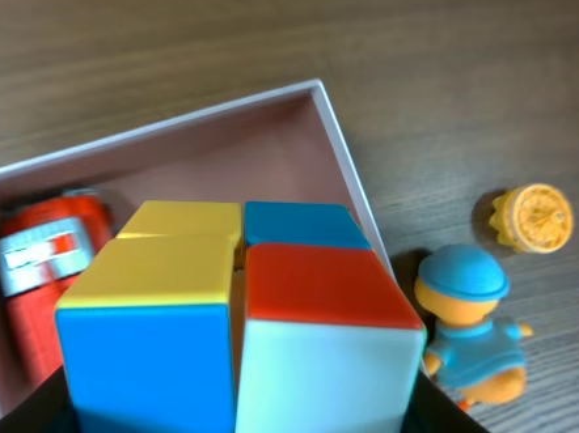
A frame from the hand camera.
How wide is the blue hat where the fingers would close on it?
3.7 cm
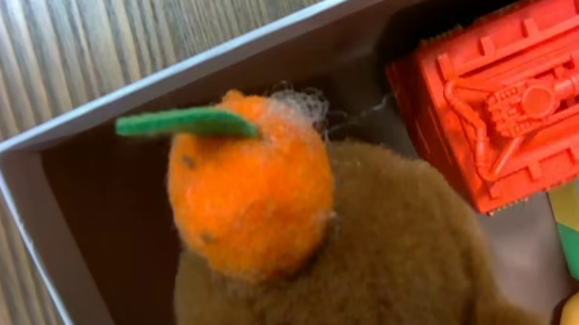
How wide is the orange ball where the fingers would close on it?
2.7 cm
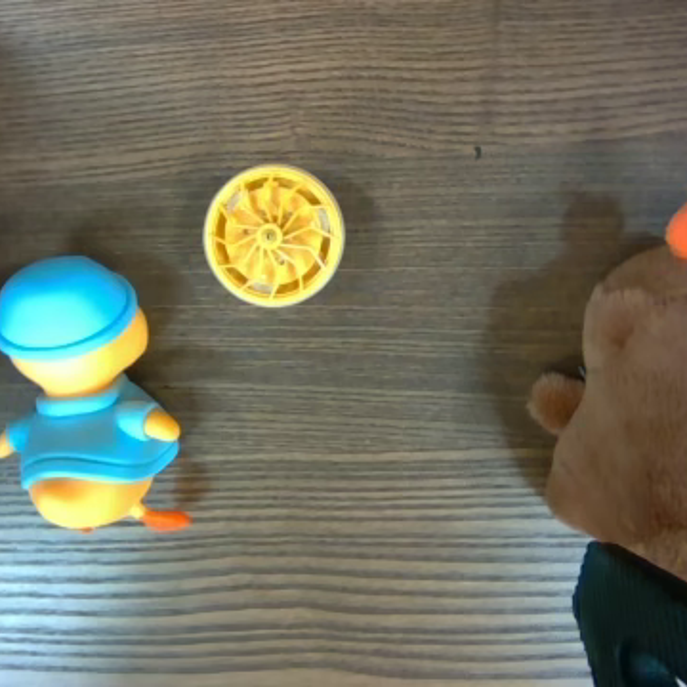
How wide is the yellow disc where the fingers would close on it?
5.0 cm
